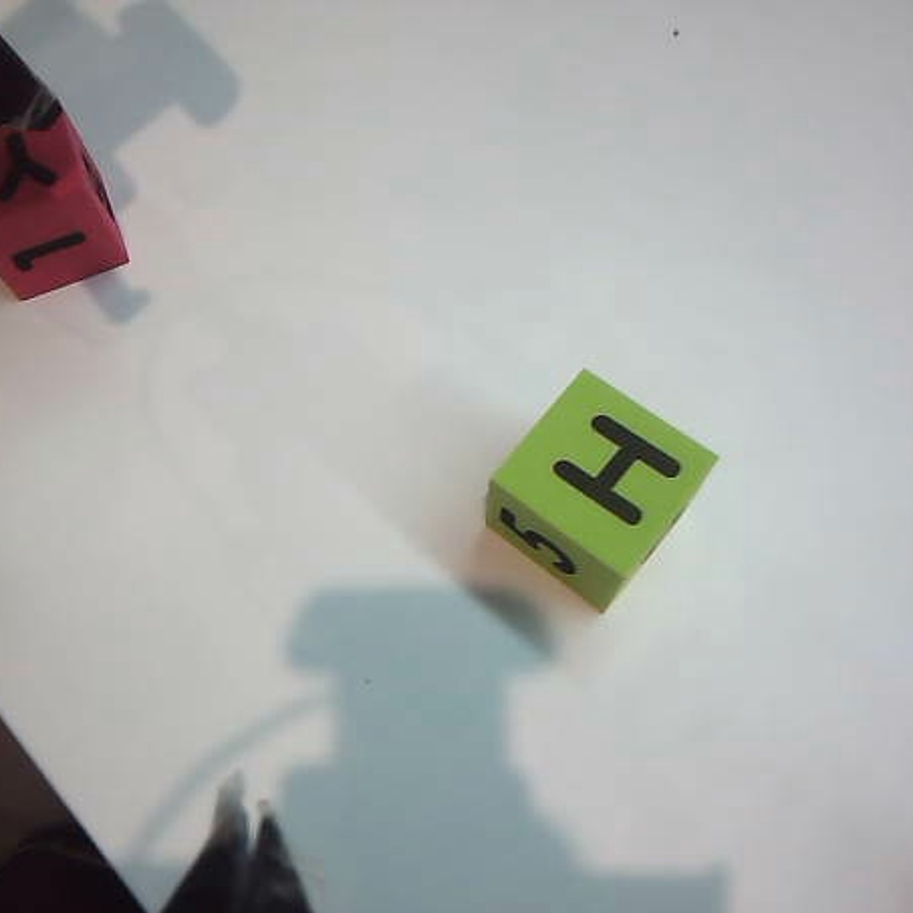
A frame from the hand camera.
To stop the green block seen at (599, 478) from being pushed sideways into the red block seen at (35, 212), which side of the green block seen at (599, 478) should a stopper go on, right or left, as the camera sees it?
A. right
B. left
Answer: B.
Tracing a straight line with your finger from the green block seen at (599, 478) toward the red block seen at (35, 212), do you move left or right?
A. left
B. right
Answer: A.
